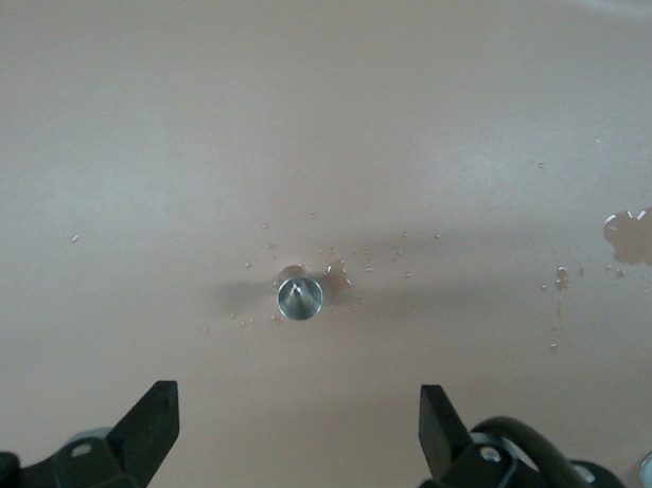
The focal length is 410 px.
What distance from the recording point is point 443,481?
9.4cm

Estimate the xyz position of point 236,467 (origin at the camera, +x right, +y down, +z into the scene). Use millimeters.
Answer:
(-123, 308, 557)

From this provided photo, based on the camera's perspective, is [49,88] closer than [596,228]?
Yes

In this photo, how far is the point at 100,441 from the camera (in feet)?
0.368

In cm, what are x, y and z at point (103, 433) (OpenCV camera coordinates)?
(-6.5, 5.6, 11.9)

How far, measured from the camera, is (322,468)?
0.572 metres

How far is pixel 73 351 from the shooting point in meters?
0.520

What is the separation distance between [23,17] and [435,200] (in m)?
0.552

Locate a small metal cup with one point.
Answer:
(299, 296)

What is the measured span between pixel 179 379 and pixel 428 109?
1.607ft

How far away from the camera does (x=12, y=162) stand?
1.625ft

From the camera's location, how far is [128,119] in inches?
20.00

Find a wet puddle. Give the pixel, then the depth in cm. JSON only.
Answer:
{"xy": [632, 235], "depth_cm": 60.4}

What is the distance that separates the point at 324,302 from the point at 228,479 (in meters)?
0.279

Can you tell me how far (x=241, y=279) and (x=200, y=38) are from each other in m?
0.308

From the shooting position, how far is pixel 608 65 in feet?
1.897

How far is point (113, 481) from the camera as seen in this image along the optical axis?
101 mm

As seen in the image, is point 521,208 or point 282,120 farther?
point 521,208
